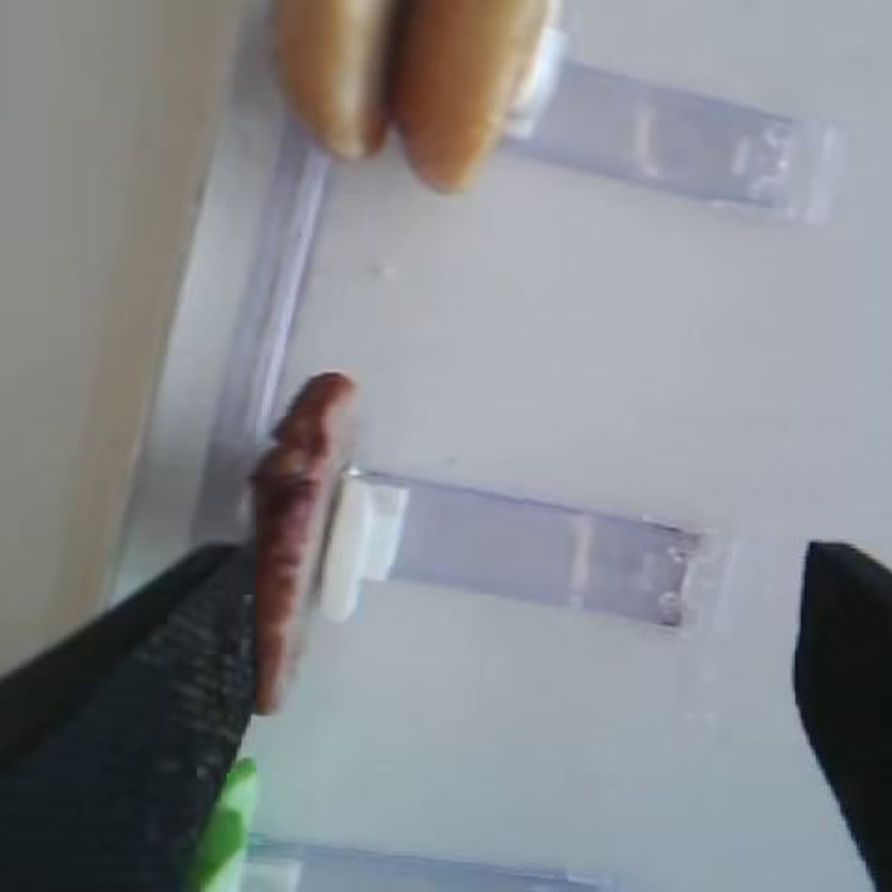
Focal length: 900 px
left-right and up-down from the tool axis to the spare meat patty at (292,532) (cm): 5.3 to the left, 3.2 down
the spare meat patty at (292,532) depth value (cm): 20.7
